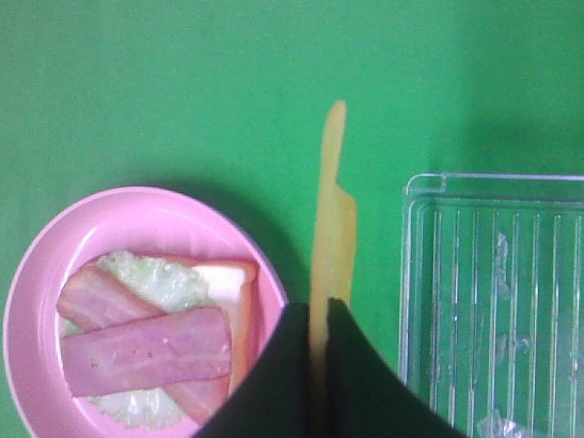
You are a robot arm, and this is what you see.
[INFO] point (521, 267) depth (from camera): 31.6cm
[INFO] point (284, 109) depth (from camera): 35.3cm
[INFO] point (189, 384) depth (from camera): 33.8cm
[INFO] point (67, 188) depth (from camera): 40.0cm
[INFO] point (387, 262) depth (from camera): 33.8cm
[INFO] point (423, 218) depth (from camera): 33.1cm
